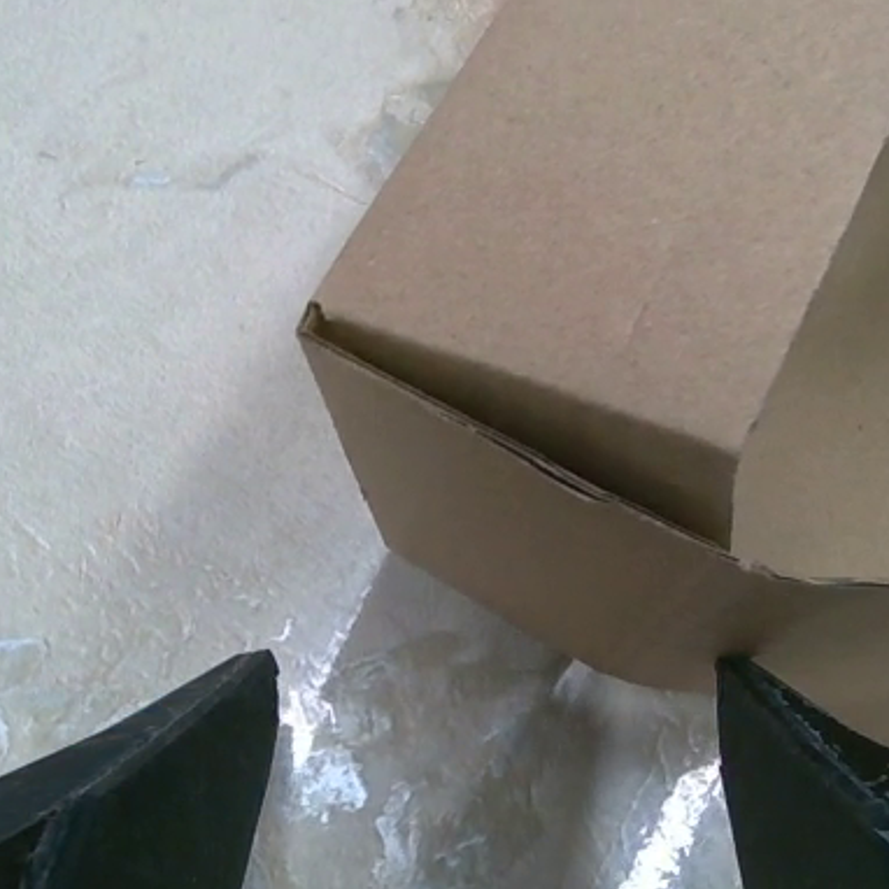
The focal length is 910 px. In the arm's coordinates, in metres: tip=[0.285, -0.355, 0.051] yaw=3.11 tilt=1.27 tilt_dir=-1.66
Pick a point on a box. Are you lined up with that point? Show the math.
Box: pixel (741, 329)
Where the gripper would land if lowered straight down: (471, 726)
Error right in the image ≈ 0.015 m
Error up in the image ≈ 0.018 m
Image right, in the arm's axes = (cos(yaw), sin(yaw)) = (cos(3.11), sin(3.11)) = (-1.000, 0.032)
Image up, in the arm's axes = (-sin(yaw), cos(yaw)) = (-0.032, -1.000)
Move = error right · image right + error up · image up = 0.015 · (-1.000, 0.032) + 0.018 · (-0.032, -1.000) = (-0.016, -0.018) m
New position = tip + move = (0.285, -0.355) + (-0.016, -0.018) = (0.269, -0.373) m
Distance to move = √((-0.016)² + (-0.018)²) = 0.024 m
Lined up (within 0.02 m)? 0.024 ≥ 0.02, so no
